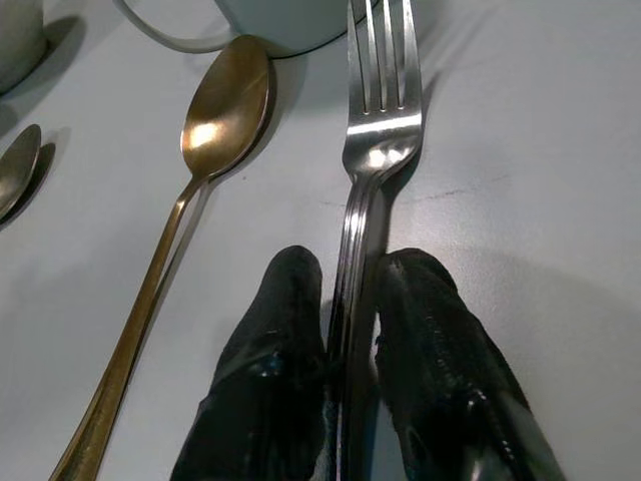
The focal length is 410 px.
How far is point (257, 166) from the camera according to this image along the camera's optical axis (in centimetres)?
15.5

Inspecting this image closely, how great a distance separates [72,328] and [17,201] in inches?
4.45

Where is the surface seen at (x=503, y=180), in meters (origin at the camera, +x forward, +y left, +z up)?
(0.112, -0.051, 0.015)

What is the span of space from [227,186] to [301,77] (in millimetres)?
56

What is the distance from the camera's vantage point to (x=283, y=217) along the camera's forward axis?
138mm

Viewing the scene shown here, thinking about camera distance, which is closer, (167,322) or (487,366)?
(487,366)

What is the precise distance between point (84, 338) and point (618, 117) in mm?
185

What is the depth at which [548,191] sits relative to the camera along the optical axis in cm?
10.7

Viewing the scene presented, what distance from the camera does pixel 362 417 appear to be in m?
0.094

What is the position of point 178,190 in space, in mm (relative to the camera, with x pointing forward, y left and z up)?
(168, 58, 19)

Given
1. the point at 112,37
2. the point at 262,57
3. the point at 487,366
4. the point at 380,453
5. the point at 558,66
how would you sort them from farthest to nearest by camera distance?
the point at 112,37 → the point at 262,57 → the point at 558,66 → the point at 380,453 → the point at 487,366

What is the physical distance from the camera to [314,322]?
7.5 centimetres

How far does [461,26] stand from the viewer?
14.1cm

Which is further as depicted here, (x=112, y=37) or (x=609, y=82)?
(x=112, y=37)

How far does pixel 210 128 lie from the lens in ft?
0.543

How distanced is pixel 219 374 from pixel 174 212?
10.2 cm

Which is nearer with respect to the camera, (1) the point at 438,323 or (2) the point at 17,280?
(1) the point at 438,323

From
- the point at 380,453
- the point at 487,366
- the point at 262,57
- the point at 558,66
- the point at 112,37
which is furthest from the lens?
the point at 112,37

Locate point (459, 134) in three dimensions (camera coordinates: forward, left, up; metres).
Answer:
(0.123, -0.042, 0.031)

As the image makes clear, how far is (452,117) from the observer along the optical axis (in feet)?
0.415

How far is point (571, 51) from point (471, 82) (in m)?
0.029

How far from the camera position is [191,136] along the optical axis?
0.549ft

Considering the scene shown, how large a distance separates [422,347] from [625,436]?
0.050m
